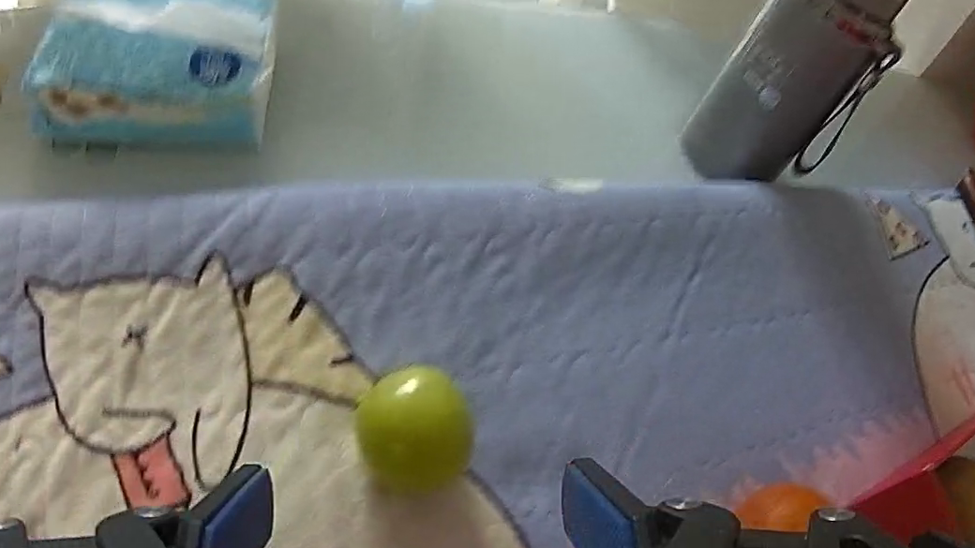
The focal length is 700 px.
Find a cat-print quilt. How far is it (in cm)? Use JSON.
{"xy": [510, 289], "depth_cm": 33.2}
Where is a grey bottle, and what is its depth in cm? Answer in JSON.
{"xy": [796, 55], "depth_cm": 34.4}
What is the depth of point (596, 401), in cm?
31.5
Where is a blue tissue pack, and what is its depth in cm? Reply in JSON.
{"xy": [154, 65], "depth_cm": 32.9}
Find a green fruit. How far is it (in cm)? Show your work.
Pixel: (413, 427)
Endpoints: (391, 372), (438, 490)
Size in the image = √((438 − 391)² + (490 − 372)²) = 127 px
Physical size ≈ 4.9 cm
Depth = focal length × physical size / size in the image = 700 × 4.9 / 127 = 27.0 cm
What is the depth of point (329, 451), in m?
0.28
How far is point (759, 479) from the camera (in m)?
0.31
